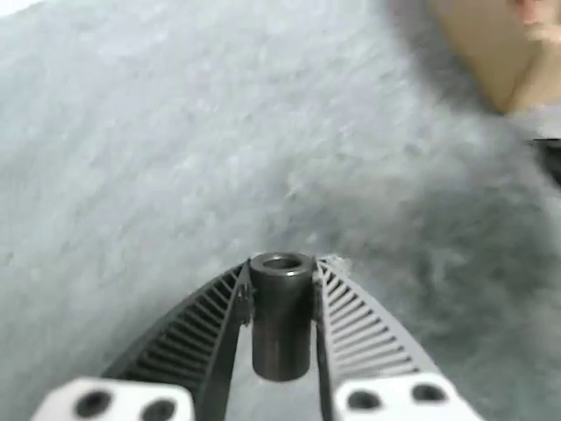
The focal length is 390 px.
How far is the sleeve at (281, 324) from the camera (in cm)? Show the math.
Actual span ≈ 4.1 cm
Opposite edges: (281, 253), (281, 381)
Span in the image = 381 - 253 = 128 px
Depth = focal length · actual span / span in the image = 390 · 4.1 / 128 = 12.5 cm
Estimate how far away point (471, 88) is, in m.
0.241
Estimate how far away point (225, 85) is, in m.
0.274
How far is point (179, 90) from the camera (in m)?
0.279
